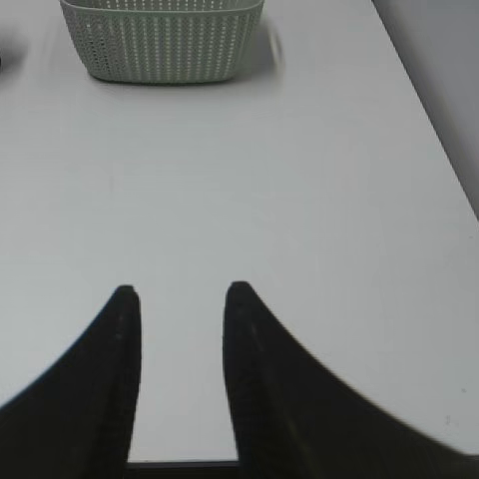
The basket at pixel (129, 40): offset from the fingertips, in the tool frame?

left by 4.4cm, up by 3.7cm and forward by 38.8cm

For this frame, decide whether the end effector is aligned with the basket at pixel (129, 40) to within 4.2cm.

no

